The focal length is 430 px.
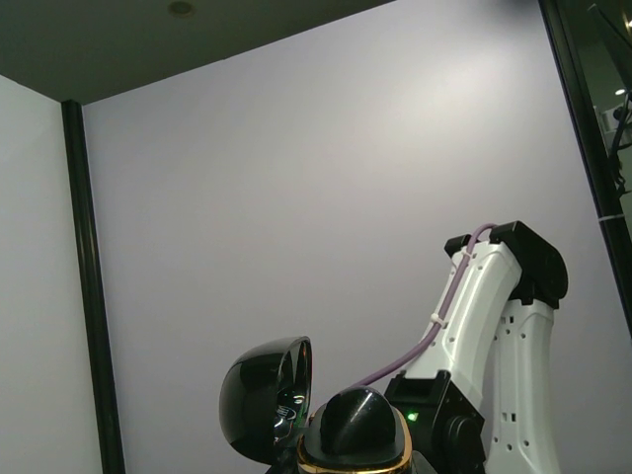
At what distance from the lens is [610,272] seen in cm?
67.5

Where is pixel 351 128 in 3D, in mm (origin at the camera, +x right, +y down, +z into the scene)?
(70, -210, 834)

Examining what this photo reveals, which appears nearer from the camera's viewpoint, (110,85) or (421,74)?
(421,74)

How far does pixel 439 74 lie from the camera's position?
2.594 ft

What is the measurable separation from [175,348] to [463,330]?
69.2 centimetres

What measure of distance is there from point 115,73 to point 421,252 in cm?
231.4

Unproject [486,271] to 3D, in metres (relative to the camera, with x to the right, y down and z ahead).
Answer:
(0.172, 0.034, 0.419)

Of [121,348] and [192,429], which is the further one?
[121,348]

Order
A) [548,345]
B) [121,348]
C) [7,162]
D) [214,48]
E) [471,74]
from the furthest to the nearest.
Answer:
[214,48] → [121,348] → [7,162] → [471,74] → [548,345]

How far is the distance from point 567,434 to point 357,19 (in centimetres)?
85.3

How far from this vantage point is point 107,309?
3.153 ft

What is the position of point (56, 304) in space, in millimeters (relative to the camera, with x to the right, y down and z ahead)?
(-507, 133, 882)

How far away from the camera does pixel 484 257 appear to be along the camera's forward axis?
17.08 inches

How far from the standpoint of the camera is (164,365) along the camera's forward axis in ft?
2.983

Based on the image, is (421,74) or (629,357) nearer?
(629,357)

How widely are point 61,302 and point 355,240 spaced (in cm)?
59.9

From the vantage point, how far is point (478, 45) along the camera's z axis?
77.3 cm

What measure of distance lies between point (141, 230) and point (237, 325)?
299mm

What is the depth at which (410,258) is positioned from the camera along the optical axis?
77.9 centimetres

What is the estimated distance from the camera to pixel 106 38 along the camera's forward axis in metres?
2.156

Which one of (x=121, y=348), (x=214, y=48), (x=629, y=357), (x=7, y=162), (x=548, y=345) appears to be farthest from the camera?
(x=214, y=48)

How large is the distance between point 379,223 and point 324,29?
1.364 feet

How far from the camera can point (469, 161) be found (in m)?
0.760
